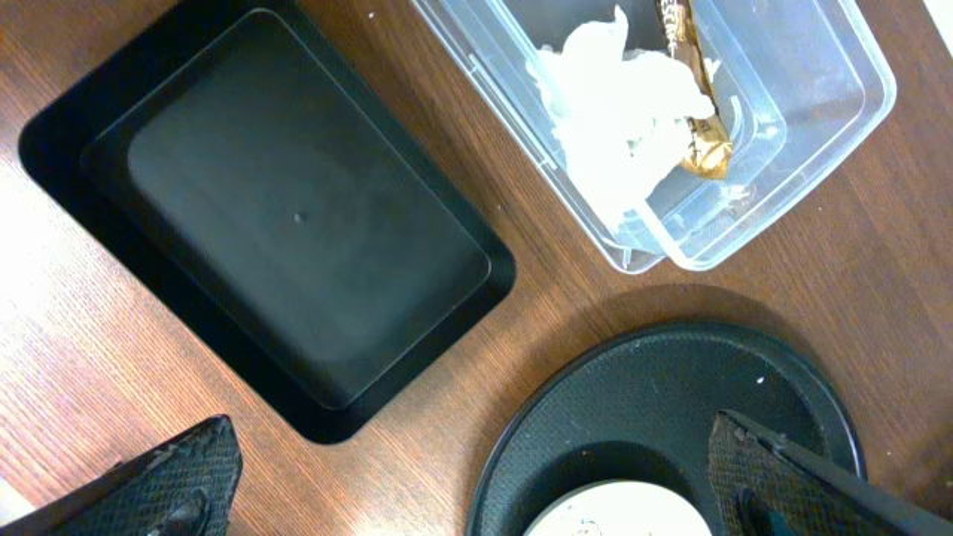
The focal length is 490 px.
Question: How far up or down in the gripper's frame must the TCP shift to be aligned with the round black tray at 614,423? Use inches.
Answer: down: 8.5 in

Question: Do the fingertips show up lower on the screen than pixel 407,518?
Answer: no

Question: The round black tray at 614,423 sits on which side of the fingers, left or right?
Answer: right

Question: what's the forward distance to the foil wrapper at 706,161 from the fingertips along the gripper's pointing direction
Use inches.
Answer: 11.6 in

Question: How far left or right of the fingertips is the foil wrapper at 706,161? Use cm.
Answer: right: 17.4 cm

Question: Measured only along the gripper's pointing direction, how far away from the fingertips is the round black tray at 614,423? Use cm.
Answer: 23.1 cm

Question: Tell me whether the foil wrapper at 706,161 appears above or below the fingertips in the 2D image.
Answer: above

